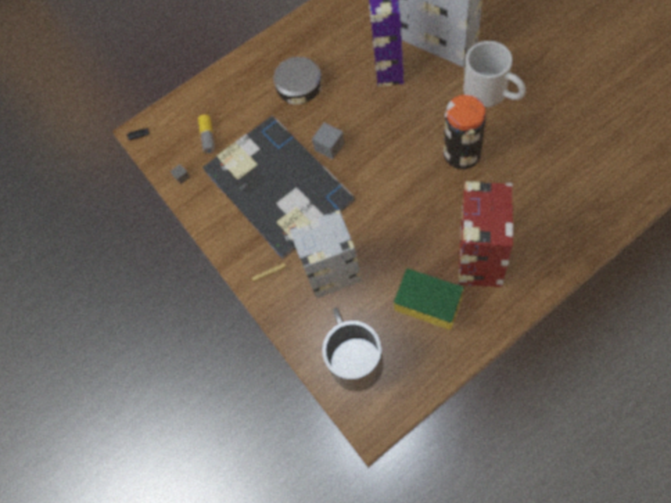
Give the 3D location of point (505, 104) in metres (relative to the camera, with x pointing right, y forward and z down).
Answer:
(0.293, 1.240, -0.253)

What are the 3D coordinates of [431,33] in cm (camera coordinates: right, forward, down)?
(16.9, 124.9, -38.1)

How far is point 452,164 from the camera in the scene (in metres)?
1.189

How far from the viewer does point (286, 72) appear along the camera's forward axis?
4.182 ft

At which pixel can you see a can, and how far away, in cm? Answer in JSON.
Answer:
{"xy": [298, 81], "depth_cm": 126.5}

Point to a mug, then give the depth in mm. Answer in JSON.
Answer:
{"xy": [490, 64], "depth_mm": 1243}

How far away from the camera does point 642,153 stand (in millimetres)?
1176

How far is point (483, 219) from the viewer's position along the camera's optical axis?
0.986 m

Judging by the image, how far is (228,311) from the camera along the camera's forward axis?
187.8cm

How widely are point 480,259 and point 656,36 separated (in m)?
0.587

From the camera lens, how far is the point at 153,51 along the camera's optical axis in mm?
2238

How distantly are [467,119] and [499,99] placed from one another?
186 millimetres

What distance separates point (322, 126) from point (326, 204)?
13.6cm

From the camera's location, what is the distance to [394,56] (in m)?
1.204

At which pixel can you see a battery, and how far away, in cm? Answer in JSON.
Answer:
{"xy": [207, 135], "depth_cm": 125.8}

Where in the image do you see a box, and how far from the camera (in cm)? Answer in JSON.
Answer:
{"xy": [485, 233], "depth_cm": 97.8}

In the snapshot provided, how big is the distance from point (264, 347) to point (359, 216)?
2.420 ft

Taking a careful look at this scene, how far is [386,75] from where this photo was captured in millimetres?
1253
